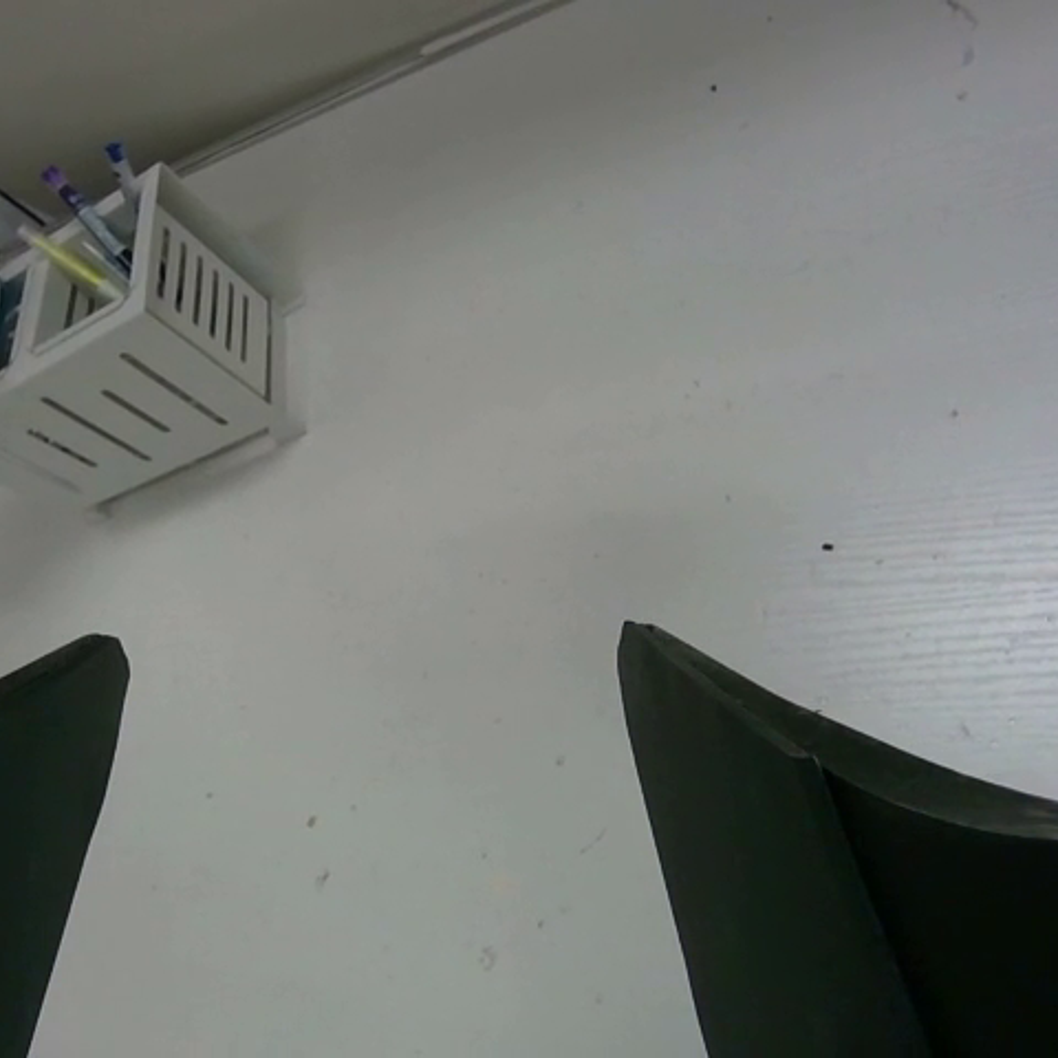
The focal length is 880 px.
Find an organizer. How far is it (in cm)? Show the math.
Location: (111, 395)
Endpoints: (30, 250), (174, 470)
Apparent size = √((174 - 30)² + (470 - 250)²) = 263 px
Real size ≈ 14.8 cm
Distance = focal length × real size / apparent size = 880 × 14.8 / 263 = 49.5 cm
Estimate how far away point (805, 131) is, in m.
0.410
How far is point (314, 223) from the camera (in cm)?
59.1
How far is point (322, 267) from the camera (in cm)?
56.7
